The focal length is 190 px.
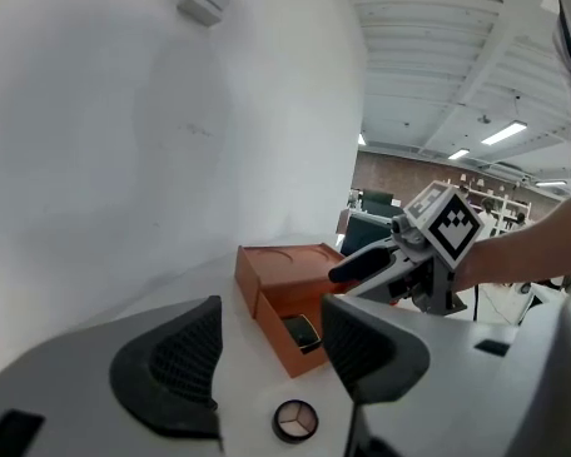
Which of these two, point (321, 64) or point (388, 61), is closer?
point (321, 64)

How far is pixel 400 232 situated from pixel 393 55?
2.464 metres

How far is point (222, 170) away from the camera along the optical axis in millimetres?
417

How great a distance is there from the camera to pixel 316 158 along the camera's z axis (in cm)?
90.5

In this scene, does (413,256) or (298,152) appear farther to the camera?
(298,152)

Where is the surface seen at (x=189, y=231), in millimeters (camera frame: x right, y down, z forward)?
(-209, 9, 386)

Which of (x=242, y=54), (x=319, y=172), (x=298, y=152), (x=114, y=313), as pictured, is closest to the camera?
(x=114, y=313)

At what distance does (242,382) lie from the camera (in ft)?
0.694

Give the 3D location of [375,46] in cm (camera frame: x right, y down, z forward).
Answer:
(100.7, -188.6, 139.5)

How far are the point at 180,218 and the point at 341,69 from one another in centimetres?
124.1

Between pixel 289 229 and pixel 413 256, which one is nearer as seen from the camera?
pixel 413 256

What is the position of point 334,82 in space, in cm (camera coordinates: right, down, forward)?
(29.6, -81.6, 87.3)

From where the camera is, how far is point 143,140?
0.786 ft

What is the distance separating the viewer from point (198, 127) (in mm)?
320

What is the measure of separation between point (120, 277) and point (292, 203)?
2.165ft

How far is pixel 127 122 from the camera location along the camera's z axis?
20.5 centimetres

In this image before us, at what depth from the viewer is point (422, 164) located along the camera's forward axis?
154.10 inches

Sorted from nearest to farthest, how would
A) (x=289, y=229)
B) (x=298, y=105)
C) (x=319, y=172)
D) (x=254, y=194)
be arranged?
(x=254, y=194) → (x=298, y=105) → (x=289, y=229) → (x=319, y=172)

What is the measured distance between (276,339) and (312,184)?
31.50 inches

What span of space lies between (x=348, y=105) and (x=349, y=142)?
324 mm

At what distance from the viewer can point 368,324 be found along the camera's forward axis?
6.3cm

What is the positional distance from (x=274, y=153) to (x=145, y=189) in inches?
16.37

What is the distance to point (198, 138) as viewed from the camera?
1.086 ft
